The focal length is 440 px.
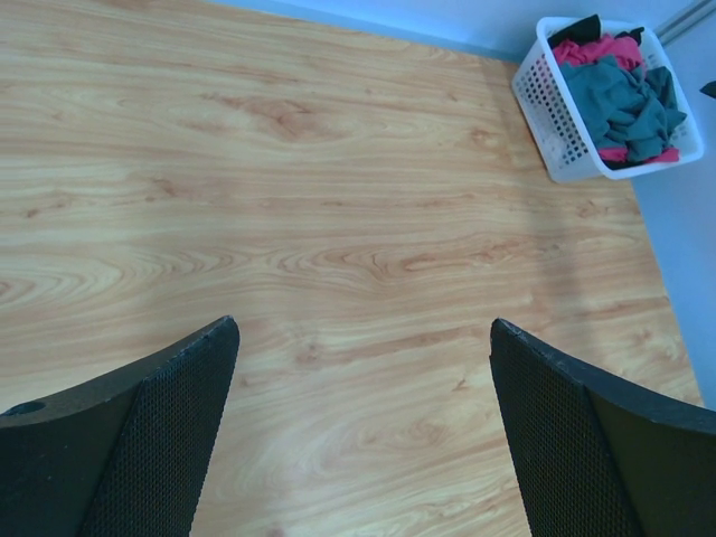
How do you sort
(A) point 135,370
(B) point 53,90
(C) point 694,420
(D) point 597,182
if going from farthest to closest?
(D) point 597,182 → (B) point 53,90 → (A) point 135,370 → (C) point 694,420

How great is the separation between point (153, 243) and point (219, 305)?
0.087 m

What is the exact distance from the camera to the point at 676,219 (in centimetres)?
80.4

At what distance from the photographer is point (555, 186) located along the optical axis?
71.9 centimetres

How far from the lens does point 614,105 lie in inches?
25.52

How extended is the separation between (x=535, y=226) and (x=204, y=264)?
1.599ft

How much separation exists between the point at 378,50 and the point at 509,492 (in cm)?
61.1

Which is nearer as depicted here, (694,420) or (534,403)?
(694,420)

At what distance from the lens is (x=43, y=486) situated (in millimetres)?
60

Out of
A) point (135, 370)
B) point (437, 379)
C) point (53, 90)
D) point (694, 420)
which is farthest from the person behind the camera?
point (437, 379)

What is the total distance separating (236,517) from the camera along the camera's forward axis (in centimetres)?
39.0

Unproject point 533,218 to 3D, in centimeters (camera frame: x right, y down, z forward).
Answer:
(25.9, -8.2, 67.3)

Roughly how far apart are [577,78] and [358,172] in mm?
381

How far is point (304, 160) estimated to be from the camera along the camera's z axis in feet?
1.699

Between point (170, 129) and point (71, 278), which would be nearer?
point (71, 278)

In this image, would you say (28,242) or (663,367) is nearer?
(28,242)

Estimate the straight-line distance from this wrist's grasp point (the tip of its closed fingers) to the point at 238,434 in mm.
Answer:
314

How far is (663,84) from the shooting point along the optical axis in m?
0.746

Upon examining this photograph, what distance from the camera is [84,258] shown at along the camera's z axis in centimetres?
38.8

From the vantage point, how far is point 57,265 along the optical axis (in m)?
0.378

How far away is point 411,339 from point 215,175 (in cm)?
28.7

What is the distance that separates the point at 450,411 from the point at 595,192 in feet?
1.633

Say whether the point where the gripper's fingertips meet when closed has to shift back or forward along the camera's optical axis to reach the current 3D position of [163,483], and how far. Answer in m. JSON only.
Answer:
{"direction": "back", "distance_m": 0.053}

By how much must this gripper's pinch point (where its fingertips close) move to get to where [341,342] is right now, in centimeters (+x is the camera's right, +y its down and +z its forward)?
(-2.5, 5.7, 33.0)

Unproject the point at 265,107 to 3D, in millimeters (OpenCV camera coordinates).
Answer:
(-118, -193, 513)

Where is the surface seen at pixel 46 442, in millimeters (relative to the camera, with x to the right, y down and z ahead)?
(-45, 24, 61)

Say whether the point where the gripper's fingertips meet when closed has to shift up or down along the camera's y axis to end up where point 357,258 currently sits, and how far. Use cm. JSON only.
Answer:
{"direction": "up", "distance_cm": 3.5}
